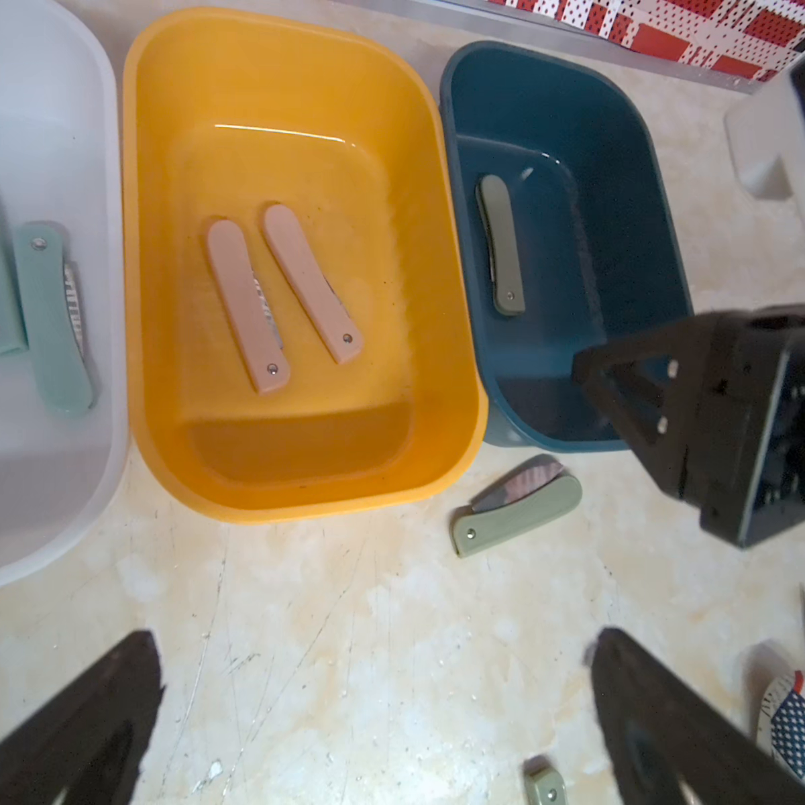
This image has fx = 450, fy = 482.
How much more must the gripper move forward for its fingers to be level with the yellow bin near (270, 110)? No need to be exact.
about 27cm
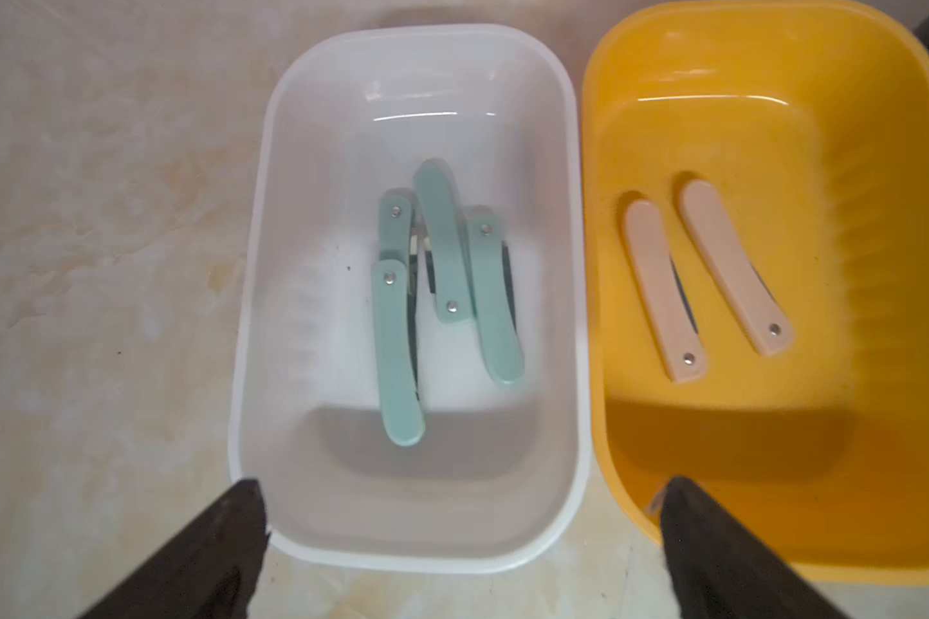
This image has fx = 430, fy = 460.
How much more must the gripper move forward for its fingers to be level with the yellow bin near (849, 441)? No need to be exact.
about 10cm
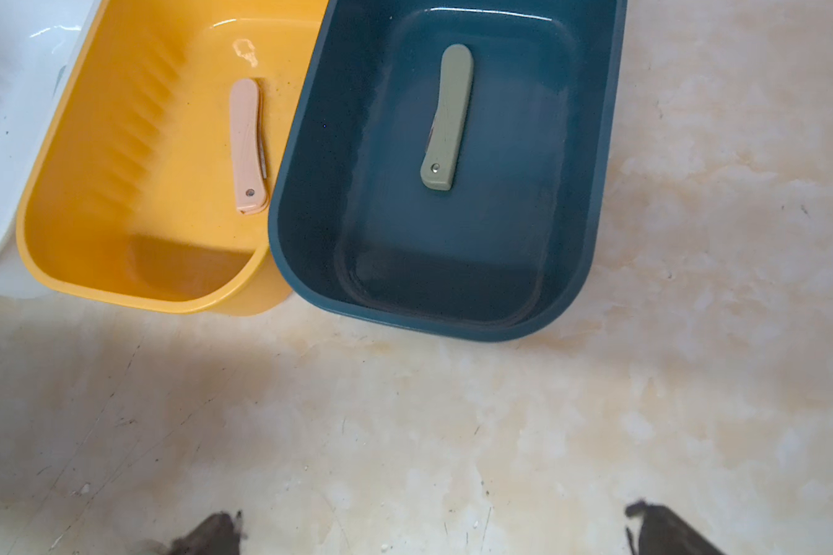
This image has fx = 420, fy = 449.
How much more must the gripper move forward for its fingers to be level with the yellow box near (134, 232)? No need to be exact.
about 23cm
